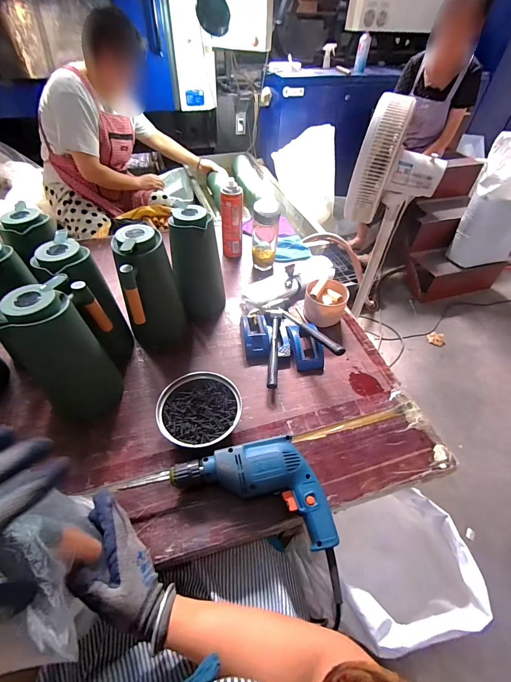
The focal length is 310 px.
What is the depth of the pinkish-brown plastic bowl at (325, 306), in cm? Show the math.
Edge pixels: (328, 279), (327, 327)
True span ≈ 12.5 cm
Span in the image = √((328 - 327)² + (327 - 279)²) = 48 px
Depth = focal length × true span / span in the image = 310 × 12.5 / 48 = 80.7 cm
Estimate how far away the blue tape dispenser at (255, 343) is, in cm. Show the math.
Edge pixels: (253, 316), (258, 364)
True span ≈ 11.6 cm
Span in the image = √((258 - 253)² + (364 - 316)²) = 48 px
Depth = focal length × true span / span in the image = 310 × 11.6 / 48 = 74.9 cm
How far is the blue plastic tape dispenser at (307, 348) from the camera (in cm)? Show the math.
Edge pixels: (296, 325), (306, 372)
True span ≈ 11.3 cm
Span in the image = √((306 - 296)² + (372 - 325)²) = 48 px
Depth = focal length × true span / span in the image = 310 × 11.3 / 48 = 73.0 cm
